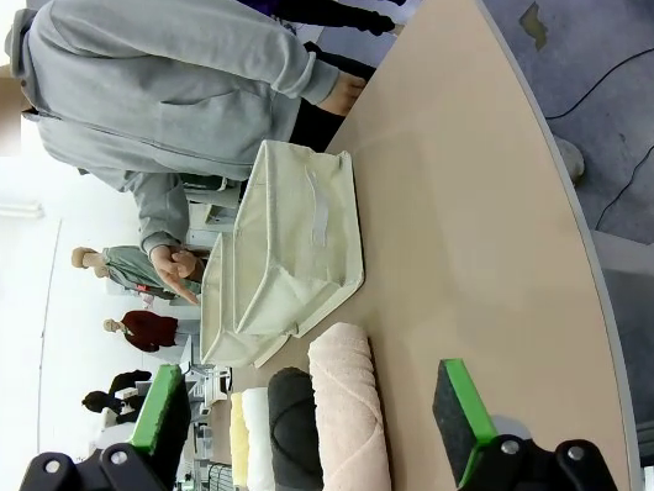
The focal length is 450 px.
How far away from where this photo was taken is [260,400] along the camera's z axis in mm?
793

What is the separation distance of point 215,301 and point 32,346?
3.93 metres

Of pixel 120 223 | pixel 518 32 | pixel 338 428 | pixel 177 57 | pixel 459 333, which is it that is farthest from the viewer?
pixel 120 223

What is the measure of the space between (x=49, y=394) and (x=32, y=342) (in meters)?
0.58

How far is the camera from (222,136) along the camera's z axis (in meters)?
0.77

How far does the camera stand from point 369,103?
0.62 m

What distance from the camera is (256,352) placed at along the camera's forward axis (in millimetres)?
921

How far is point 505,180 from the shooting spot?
1.179 ft

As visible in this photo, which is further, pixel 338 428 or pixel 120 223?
pixel 120 223

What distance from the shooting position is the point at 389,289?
52.4cm

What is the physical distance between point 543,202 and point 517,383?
0.465 ft

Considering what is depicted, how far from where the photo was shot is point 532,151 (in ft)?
1.09

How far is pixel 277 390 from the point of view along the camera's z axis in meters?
0.67

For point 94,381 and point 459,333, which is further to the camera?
point 94,381

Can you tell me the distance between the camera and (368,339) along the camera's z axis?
1.807 feet

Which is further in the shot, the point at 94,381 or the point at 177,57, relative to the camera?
the point at 94,381

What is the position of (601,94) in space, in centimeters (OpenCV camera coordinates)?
(82.2, -45.7, 111.2)

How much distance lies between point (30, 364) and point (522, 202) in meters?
4.70

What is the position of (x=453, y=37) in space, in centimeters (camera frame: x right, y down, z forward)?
(13.8, -22.8, 44.0)

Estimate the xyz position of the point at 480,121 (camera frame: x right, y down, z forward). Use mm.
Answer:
(145, -117, 394)

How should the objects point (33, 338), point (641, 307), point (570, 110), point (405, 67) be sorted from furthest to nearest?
1. point (33, 338)
2. point (570, 110)
3. point (641, 307)
4. point (405, 67)

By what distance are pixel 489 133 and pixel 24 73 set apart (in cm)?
73.2

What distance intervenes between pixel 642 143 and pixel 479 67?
92.3 centimetres
